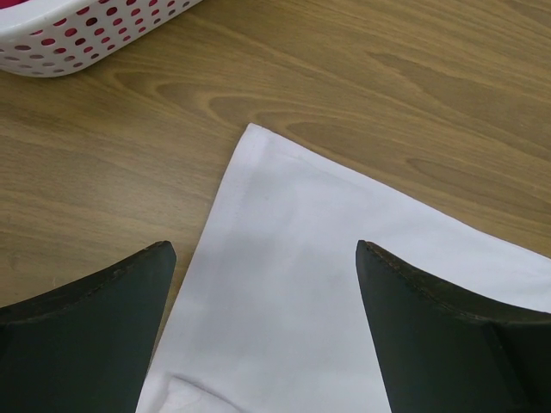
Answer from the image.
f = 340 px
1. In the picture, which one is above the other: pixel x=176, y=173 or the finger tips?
pixel x=176, y=173
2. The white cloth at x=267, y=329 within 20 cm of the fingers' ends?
yes
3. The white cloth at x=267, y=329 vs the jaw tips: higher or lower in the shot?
lower
